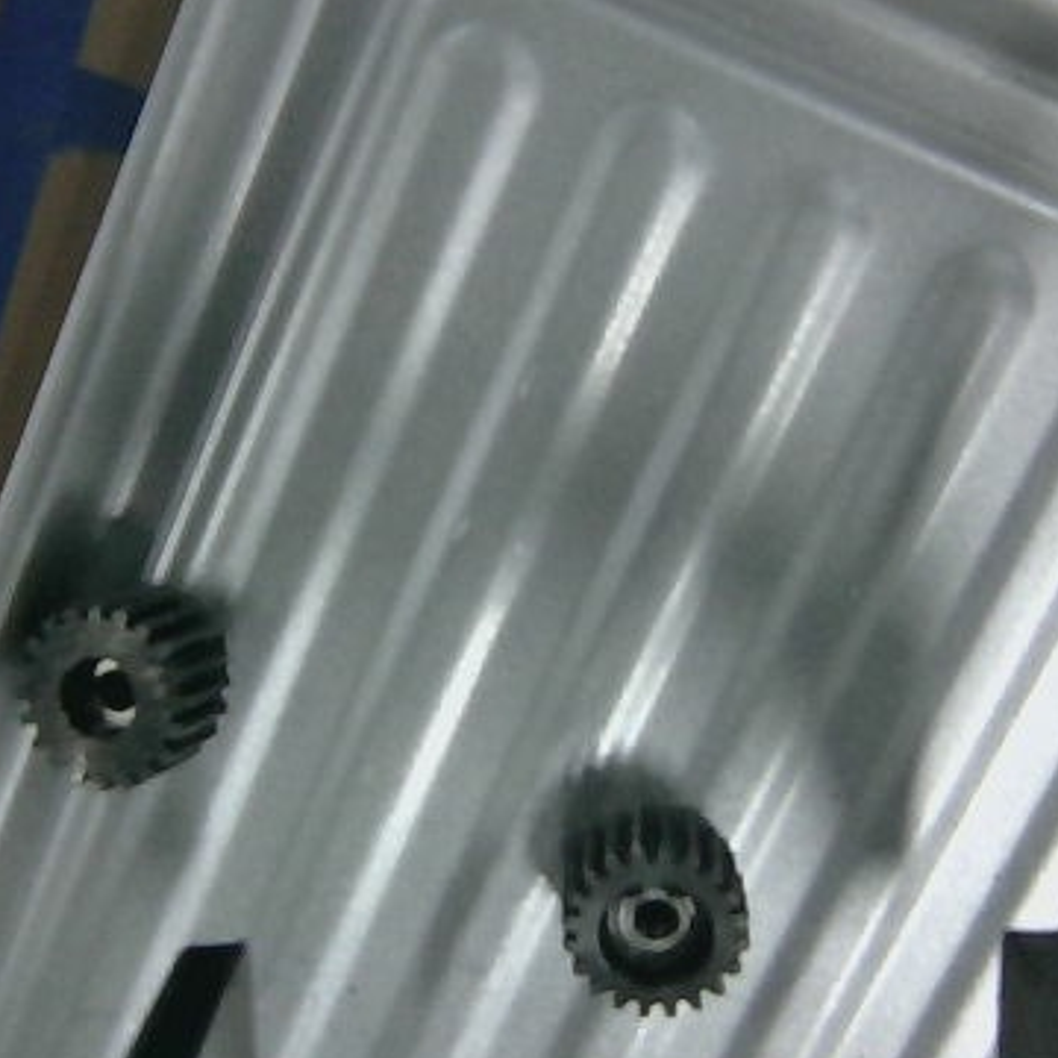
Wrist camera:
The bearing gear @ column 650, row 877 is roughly 2 cm across.
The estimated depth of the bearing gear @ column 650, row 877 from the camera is 16 cm.
